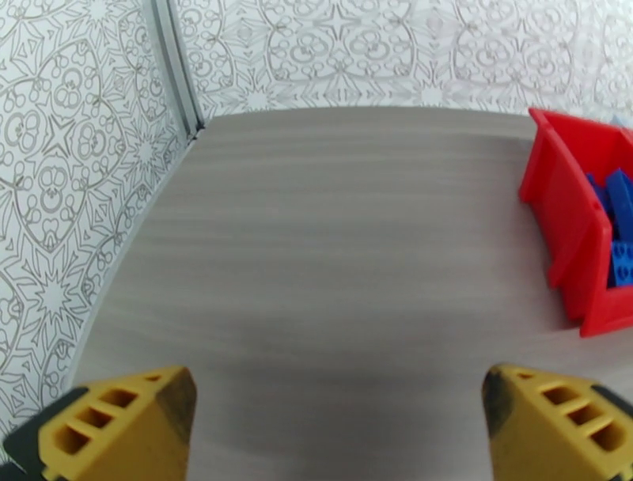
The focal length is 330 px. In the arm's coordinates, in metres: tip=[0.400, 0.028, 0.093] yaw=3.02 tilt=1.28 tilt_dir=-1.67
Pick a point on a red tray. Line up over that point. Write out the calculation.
Red tray: at (574, 147)
Spot straight below the gripper: (347, 436)
Offset right in the picture ≈ 0.219 m
Offset up in the picture ≈ 0.187 m
Picture right, in the arm's axes = (cos(yaw), sin(yaw)) = (cos(3.02), sin(3.02)) = (-0.993, 0.121)
Picture up, in the arm's axes = (-sin(yaw), cos(yaw)) = (-0.121, -0.993)
Move = offset right × picture right + offset up × picture up = 0.219 × (-0.993, 0.121) + 0.187 × (-0.121, -0.993) = (-0.240, -0.159) m
Goal = tip + move = (0.400, 0.028) + (-0.240, -0.159) = (0.160, -0.131) m
Length of the move = √((-0.240)² + (-0.159)²) = 0.288 m
Already lined up (within 0.02 m)? 0.288 ≥ 0.02, so no
